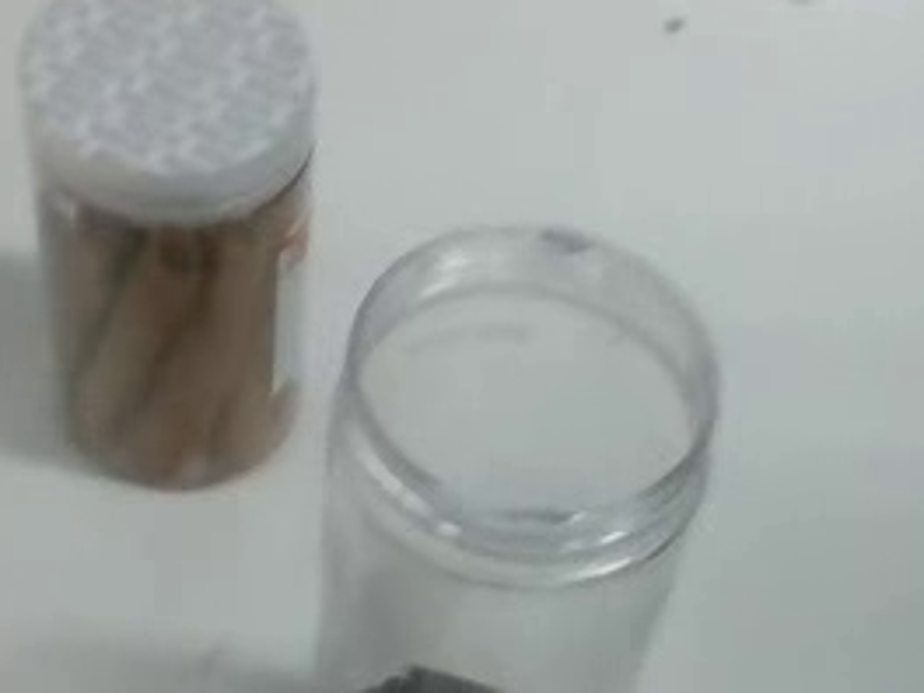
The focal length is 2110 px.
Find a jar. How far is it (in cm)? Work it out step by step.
Pixel: (169, 71)
Endpoints: (40, 225), (306, 225)
Apparent size = 306 − 40 = 266 px
Real size ≈ 5.9 cm
Distance = focal length × real size / apparent size = 2110 × 5.9 / 266 = 46.8 cm
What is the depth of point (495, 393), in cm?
34.2
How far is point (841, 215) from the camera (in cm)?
60.5
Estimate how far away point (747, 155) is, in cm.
61.6
